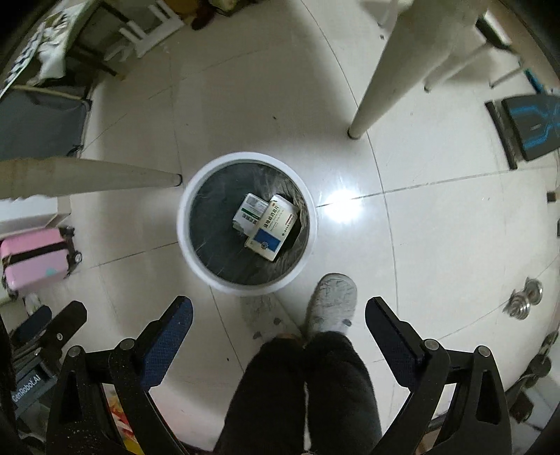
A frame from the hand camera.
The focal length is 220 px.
[INFO] the surface at (273, 221) ↔ the surface at (403, 119) distance: 48.2 cm
[INFO] the blue-and-white box at pixel (271, 229) range from camera: 44.1 cm
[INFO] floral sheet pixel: Can't see any floral sheet
